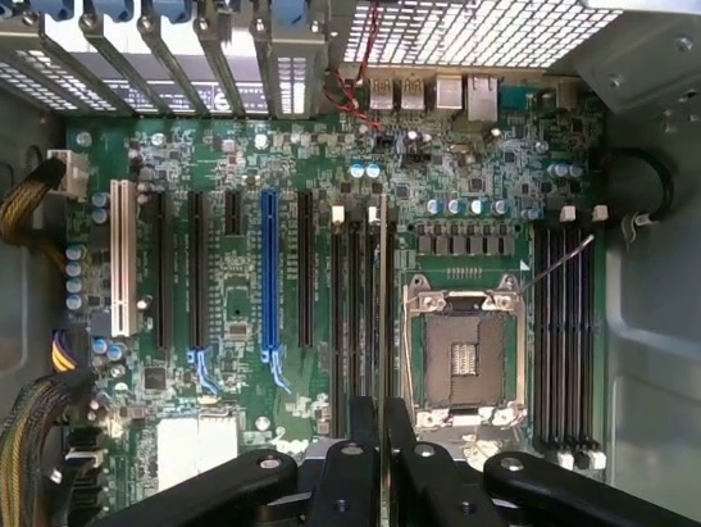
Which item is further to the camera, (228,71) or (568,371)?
(568,371)

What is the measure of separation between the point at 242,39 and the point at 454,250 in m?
0.169

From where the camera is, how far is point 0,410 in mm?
233

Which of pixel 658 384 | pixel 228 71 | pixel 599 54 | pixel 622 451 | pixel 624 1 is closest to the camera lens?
pixel 624 1

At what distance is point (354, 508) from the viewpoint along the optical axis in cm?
8.4

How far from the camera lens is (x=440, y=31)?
22.4 centimetres

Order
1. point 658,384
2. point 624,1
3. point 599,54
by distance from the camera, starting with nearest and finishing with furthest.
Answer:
point 624,1, point 599,54, point 658,384

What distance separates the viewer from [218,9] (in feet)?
0.592

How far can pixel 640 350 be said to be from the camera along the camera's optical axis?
290mm

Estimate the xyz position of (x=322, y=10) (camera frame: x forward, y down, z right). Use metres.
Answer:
(0.184, -0.093, -0.010)

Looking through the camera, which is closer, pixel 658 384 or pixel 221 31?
pixel 221 31

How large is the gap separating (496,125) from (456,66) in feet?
0.185

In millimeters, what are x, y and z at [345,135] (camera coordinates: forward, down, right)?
(298, -76, -3)

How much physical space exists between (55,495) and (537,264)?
0.294m

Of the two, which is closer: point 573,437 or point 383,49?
point 383,49

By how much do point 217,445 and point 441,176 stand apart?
0.205m

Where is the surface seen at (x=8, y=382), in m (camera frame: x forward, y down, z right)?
(0.238, 0.058, -0.166)

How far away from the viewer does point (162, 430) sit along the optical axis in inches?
11.19

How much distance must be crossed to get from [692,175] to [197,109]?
0.843 ft

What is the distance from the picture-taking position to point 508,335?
31.1 cm

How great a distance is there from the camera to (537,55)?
9.99 inches

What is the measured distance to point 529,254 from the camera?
1.023 ft

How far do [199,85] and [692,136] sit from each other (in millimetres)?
240
